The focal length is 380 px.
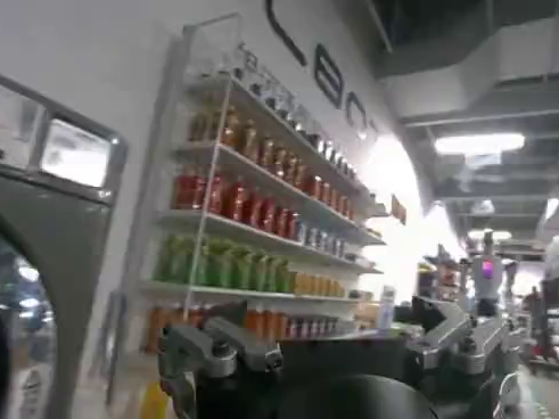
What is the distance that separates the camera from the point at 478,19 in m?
4.119

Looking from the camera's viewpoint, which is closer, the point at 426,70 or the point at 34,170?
the point at 34,170

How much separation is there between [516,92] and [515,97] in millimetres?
69

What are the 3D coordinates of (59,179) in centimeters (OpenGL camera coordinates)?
(-32.6, 4.5, -59.3)

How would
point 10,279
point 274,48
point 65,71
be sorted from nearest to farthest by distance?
1. point 10,279
2. point 65,71
3. point 274,48

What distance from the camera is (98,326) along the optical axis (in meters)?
1.552

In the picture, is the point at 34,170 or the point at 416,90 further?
the point at 416,90

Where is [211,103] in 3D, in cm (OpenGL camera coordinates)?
(-32.1, 50.6, -184.5)

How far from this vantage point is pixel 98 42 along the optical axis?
1.597 meters

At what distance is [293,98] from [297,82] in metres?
0.167

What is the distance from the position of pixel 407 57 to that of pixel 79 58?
398.4 cm

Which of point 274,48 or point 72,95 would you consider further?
point 274,48

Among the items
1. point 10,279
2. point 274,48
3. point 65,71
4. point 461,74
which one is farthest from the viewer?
point 461,74

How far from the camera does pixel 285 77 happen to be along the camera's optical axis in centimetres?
284.2

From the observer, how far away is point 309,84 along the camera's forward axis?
3165 millimetres

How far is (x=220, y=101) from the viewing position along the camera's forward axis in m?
1.806

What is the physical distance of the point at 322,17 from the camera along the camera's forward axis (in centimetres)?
340.0

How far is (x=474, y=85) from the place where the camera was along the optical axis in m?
4.549

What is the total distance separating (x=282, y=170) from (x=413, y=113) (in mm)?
3747

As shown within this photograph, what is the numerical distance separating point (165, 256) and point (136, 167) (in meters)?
0.415

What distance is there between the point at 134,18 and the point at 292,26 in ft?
4.959

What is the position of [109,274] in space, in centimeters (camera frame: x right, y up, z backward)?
(-69.4, -27.0, -161.4)

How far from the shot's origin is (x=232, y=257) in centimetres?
179.4
